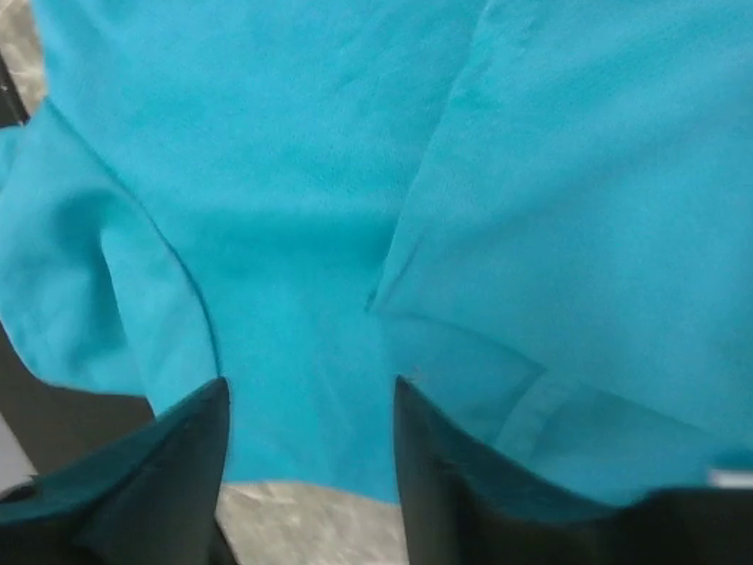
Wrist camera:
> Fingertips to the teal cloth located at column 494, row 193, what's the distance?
3.3 inches
